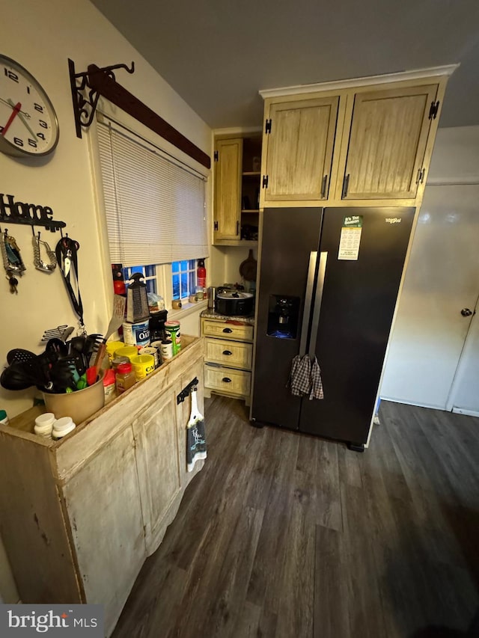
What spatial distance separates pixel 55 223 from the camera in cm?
100

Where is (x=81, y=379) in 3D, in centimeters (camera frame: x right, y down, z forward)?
(-53, 20, 83)

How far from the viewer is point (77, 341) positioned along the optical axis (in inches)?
37.4

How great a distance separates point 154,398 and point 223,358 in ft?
4.43

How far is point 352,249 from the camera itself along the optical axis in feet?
5.39

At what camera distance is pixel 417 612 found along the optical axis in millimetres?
1089

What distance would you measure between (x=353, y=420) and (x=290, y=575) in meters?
1.06

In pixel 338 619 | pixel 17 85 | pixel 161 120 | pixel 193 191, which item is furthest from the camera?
pixel 193 191

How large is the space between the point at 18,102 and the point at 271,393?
208cm

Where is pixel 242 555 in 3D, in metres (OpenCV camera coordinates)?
(0.02, 1.21, 1.27)

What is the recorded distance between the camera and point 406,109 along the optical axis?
1.51 metres

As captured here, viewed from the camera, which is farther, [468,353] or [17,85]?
[468,353]

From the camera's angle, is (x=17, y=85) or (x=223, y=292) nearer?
(x=17, y=85)

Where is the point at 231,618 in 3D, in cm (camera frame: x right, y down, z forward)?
(-3, 126, 105)

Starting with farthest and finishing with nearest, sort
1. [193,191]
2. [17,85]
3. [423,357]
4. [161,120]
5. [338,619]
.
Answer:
[423,357], [193,191], [161,120], [338,619], [17,85]

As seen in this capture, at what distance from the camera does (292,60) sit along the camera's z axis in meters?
1.41

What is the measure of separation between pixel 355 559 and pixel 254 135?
305 centimetres

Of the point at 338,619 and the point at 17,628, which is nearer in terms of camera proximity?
the point at 17,628

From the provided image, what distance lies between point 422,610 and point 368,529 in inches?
13.4

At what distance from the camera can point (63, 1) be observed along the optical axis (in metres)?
0.96

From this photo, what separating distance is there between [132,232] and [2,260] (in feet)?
2.35

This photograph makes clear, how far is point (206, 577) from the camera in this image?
1184 mm

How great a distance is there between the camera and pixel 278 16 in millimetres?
1144
